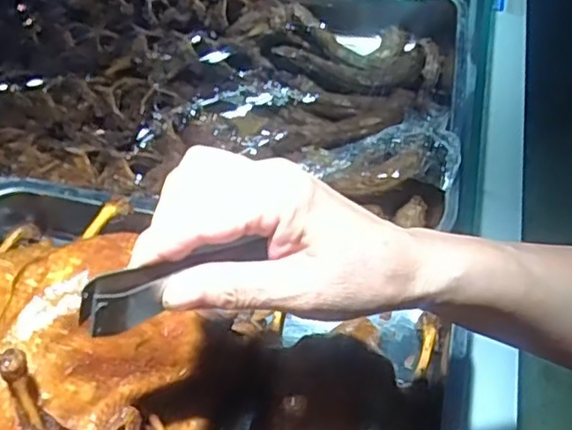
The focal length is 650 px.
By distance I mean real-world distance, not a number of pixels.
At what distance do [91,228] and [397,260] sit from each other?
0.281 metres

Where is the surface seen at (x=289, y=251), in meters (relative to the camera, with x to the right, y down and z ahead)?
(0.002, 0.015, 0.265)

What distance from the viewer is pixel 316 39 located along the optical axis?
0.778 meters

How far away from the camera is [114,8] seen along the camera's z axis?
826 millimetres

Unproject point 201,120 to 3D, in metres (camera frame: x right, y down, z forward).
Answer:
(-0.082, -0.091, 0.661)

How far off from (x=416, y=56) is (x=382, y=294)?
0.506 metres

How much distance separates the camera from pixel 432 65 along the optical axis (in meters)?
0.771

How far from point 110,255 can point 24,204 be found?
21.4 centimetres

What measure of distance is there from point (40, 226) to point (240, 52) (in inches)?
12.93

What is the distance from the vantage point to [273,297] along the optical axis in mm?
260

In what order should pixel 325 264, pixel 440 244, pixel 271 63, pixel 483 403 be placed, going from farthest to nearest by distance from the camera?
pixel 271 63
pixel 483 403
pixel 440 244
pixel 325 264

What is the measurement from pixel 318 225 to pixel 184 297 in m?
0.062

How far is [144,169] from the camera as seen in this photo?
2.090ft

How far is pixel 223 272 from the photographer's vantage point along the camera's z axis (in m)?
0.268

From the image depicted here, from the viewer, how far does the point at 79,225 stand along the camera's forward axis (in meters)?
0.542

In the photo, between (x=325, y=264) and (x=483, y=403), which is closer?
(x=325, y=264)

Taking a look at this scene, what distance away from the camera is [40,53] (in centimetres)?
76.6

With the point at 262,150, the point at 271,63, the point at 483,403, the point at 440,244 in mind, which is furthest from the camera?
the point at 271,63

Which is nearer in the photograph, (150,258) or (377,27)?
(150,258)

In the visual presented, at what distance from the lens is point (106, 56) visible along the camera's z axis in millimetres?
755

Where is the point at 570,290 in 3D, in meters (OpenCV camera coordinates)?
(0.139, 0.037, 0.303)

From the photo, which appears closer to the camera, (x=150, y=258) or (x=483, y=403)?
(x=150, y=258)

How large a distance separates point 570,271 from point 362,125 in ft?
1.184
